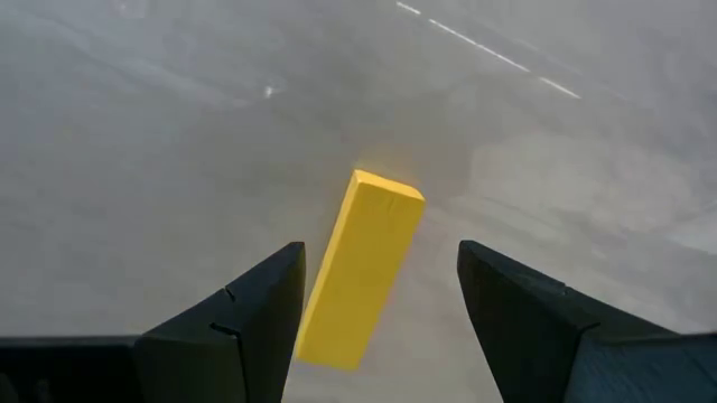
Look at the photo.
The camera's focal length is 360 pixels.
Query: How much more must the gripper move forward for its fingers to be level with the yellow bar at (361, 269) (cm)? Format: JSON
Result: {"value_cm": 1.0}
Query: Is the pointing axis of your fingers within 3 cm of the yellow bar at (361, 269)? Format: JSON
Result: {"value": true}
